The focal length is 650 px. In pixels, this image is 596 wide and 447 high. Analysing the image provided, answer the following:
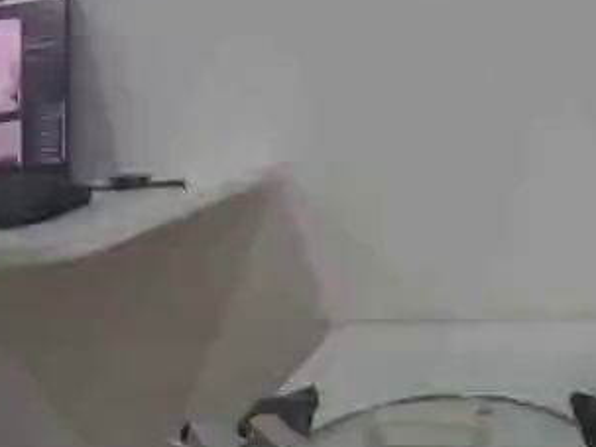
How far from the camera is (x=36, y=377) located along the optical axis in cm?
107.8

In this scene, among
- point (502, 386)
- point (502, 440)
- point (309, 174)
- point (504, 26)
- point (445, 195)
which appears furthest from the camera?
point (309, 174)

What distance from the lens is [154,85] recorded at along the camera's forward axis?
86.5 cm

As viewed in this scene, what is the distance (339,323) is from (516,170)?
0.997 ft

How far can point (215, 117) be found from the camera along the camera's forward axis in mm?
840

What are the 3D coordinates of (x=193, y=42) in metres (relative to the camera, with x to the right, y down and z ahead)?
(-0.121, -0.219, 0.828)

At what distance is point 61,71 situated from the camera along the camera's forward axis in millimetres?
864

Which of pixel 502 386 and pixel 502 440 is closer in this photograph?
pixel 502 440

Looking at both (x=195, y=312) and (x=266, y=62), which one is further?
(x=195, y=312)

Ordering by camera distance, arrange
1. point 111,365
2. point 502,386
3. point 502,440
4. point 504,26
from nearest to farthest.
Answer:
point 502,440 → point 502,386 → point 504,26 → point 111,365

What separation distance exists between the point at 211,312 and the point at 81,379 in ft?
0.875

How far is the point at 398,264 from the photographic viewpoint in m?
0.788

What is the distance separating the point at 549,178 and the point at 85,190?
1.588ft

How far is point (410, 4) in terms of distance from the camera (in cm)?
70.7

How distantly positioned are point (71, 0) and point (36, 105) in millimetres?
139

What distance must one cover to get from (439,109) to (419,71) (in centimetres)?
4.7

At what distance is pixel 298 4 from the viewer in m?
0.761

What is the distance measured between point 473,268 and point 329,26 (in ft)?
1.069

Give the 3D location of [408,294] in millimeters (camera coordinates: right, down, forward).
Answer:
(138, 88, 792)

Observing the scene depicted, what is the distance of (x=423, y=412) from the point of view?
0.576m

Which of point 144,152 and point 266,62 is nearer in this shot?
point 266,62

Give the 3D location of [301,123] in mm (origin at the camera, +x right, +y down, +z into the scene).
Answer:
(8, -120, 794)

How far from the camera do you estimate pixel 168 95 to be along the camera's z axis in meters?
0.859
